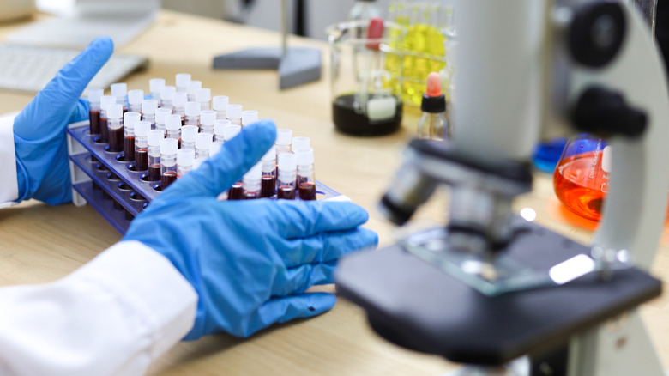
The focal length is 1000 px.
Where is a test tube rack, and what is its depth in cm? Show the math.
Pixel: (116, 179)
Edge pixels: (69, 172), (340, 195)
Size in pixels = √((340 − 69)² + (195 − 172)²) = 272 px
Physical size ≈ 23.9 cm
Distance = focal length × physical size ÷ size in pixels = 1000 × 23.9 ÷ 272 = 87.9 cm
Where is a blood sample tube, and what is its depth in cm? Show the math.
Pixel: (306, 174)
Edge pixels: (304, 148), (307, 200)
Size in pixels = √((307 − 304)² + (200 − 148)²) = 52 px
Physical size ≈ 4.1 cm
Distance = focal length × physical size ÷ size in pixels = 1000 × 4.1 ÷ 52 = 78.8 cm
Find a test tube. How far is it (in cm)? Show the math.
Pixel: (268, 173)
Edge pixels: (267, 197), (272, 145)
Size in pixels = √((272 − 267)² + (197 − 145)²) = 52 px
Physical size ≈ 4.2 cm
Distance = focal length × physical size ÷ size in pixels = 1000 × 4.2 ÷ 52 = 80.8 cm
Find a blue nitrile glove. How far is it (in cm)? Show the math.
Pixel: (249, 242)
Edge pixels: (147, 208), (333, 271)
Size in pixels = √((333 − 147)² + (271 − 208)²) = 196 px
Physical size ≈ 14.6 cm
Distance = focal length × physical size ÷ size in pixels = 1000 × 14.6 ÷ 196 = 74.5 cm
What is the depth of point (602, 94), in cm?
59.7
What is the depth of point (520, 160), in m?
0.600
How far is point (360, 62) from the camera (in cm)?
112.7
